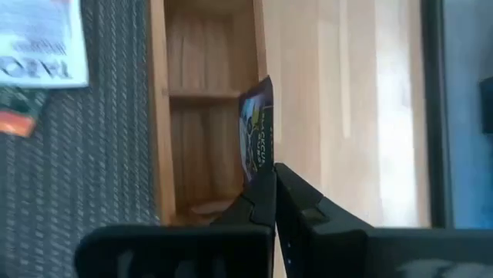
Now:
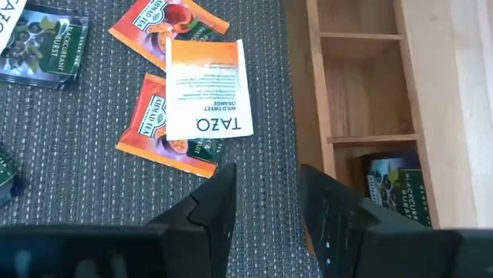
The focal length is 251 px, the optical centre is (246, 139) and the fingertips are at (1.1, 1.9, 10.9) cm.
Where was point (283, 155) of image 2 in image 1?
[133, 113]
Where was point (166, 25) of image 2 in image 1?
out of view
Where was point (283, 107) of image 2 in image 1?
[134, 59]
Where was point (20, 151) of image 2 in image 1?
out of view
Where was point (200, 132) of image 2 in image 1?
[9, 78]
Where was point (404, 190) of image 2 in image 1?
[260, 134]
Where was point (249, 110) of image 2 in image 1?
[85, 56]
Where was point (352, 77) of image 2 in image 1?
[214, 35]
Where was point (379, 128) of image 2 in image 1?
[236, 86]
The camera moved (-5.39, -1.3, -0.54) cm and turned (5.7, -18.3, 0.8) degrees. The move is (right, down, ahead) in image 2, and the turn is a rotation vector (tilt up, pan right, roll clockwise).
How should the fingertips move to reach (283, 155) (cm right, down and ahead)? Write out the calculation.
In image 1: (133, 113)
Lens distortion: small
Without the rotation = (133, 113) rotated by (-5.7, 18.3, -0.8) degrees = (220, 140)
Parallax in x = 220 - 283 = -63 px
Pixels from centre = 220 - 246 = -26 px
Depth = (focal length · move right - pixels from centre · move ahead) / parallax = (251 · (-5.39) - (-26) · (-0.54)) / (-63) = (-1352.89 - 14.04) / (-63) = -1366.93 / (-63) = 21.7 cm
Right of the camera = (x - centre x) · depth / focal length = (283 - 246) · 21.7 / 251 = 3.2 cm
Down from the camera = (y - centre y) · depth / focal length = (155 - 139) · 21.7 / 251 = 1.4 cm
From the fingertips = (right, down, depth) - fingertips = (3.2, 1.4, 21.7) - (1.1, 1.9, 10.9) = (2.1, -0.5, 10.8) cm
Would the fingertips close on that exact spot? no
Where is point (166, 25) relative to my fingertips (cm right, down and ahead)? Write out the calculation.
In image 1: out of view, so can't triangulate
Depth ≈ 20.9 cm
Right of the camera = (x - centre x) · depth / focal length = (166 - 246) · 20.9 / 251 = -6.7 cm
Down from the camera = (y - centre y) · depth / focal length = (25 - 139) · 20.9 / 251 = -9.5 cm
From the fingertips = (right, down, depth) - fingertips = (-6.7, -9.5, 20.9) - (1.1, 1.9, 10.9) = (-7.8, -11.4, 10.0) cm
Would the fingertips close on that exact spot? no
